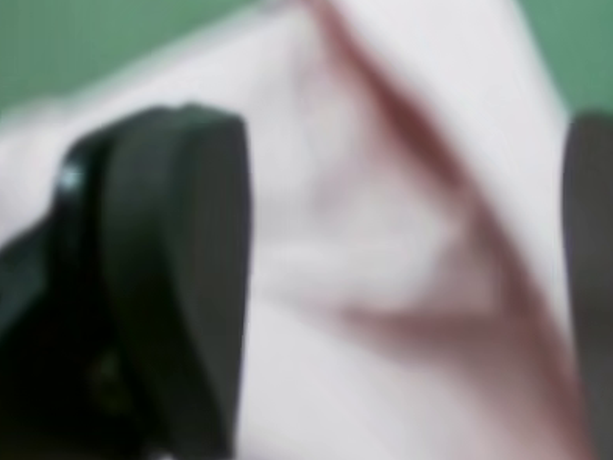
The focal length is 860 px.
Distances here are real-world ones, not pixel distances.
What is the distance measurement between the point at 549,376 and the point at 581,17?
125 millimetres

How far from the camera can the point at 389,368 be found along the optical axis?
0.718 feet

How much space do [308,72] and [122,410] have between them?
0.183 m

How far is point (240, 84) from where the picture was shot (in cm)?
26.0

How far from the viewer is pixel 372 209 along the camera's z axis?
242mm

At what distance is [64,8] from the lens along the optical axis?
0.924ft

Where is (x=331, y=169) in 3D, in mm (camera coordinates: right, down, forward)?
(8, -18, 248)

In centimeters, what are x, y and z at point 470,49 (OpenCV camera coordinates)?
(5.2, -5.7, 26.6)

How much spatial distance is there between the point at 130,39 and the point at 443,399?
0.487 ft

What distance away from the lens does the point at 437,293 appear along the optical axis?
9.02 inches

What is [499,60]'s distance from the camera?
0.264 meters

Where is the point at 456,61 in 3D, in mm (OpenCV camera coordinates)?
(47, -52, 263)

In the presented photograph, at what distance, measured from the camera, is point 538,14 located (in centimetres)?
27.4

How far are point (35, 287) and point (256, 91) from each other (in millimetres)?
181

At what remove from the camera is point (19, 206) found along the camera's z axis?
0.799 ft

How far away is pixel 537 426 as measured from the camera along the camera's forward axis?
21.1 centimetres

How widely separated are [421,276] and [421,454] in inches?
1.92

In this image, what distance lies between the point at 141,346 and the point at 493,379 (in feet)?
0.483
